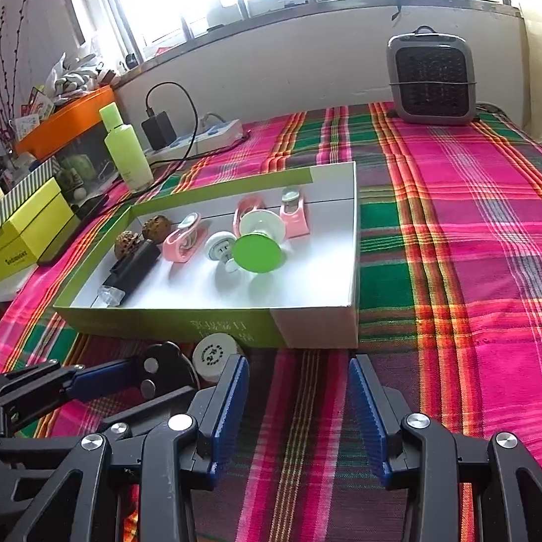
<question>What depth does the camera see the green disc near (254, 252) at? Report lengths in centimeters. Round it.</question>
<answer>20 centimeters</answer>
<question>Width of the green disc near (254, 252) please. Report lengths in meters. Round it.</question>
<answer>0.03 meters</answer>
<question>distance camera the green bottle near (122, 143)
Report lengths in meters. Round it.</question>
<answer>0.37 meters</answer>
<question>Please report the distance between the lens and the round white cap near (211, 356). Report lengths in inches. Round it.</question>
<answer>6 inches</answer>
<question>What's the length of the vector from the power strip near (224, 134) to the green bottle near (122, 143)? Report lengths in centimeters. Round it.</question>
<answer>17 centimeters</answer>
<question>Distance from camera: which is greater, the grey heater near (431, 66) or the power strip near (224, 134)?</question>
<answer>the power strip</answer>
